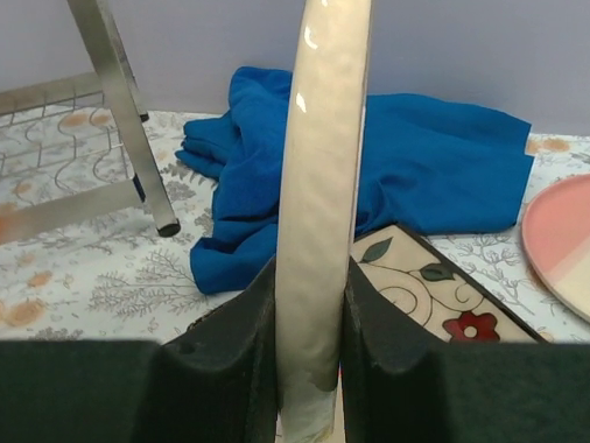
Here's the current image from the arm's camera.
Find the depth of the point at (180,205). Report lengths in centimeters. Digits only.
50.4
How far back from the lens is the point at (195,343), in centimeters? Digits only.
8.0
Identify the one closer to the camera: the point at (388,132) or the point at (376,206).
point at (376,206)
Depth to the point at (267,82), please. Report lengths in centimeters. Digits only.
59.6
How far does the point at (203,170) lie from the point of view of this shot, in centimeters? Digits only.
53.4
I want to know how far the point at (376,206) is from the point at (388,132). Report lengths in centimeters. Digits only.
11.6
